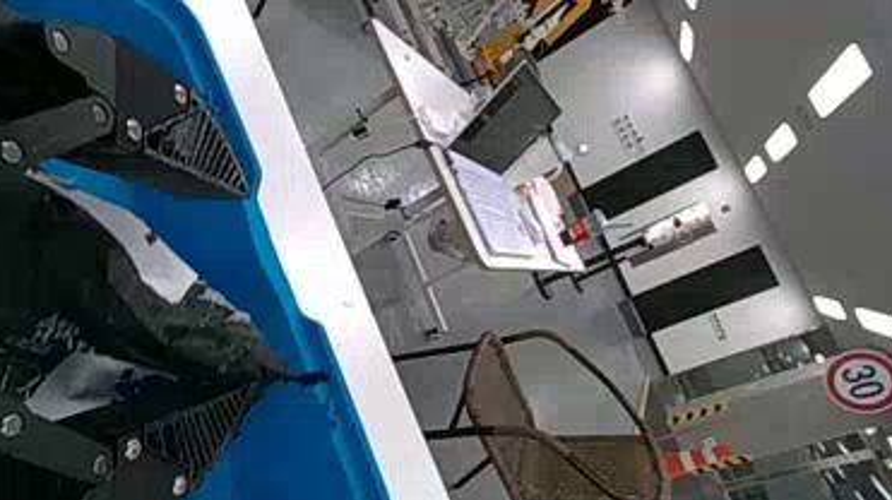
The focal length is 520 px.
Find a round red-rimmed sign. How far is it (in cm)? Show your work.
Pixel: (864, 373)
Edges: (866, 349), (866, 412)
Size in the image = 412 - 349 = 63 px
Actual size: about 45.4 cm
Depth = focal length * actual size / size in the image = 520 * 45.4 / 63 = 374.7 cm
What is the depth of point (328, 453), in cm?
24.6
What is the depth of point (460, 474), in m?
2.015
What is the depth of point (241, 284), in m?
0.275
